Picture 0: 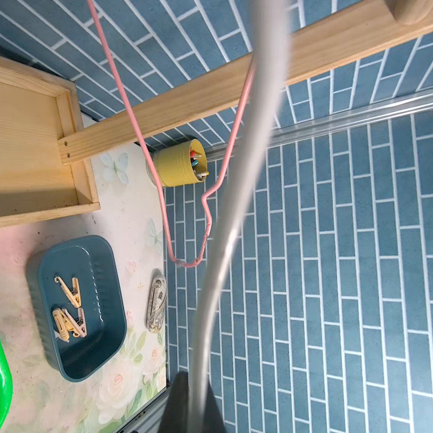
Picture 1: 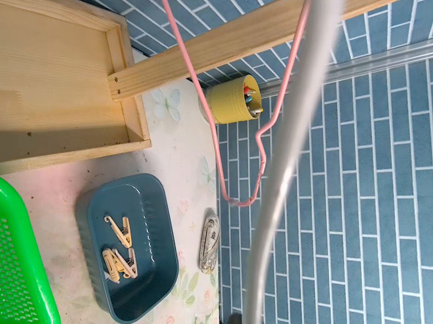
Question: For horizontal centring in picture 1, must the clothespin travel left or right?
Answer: Right.

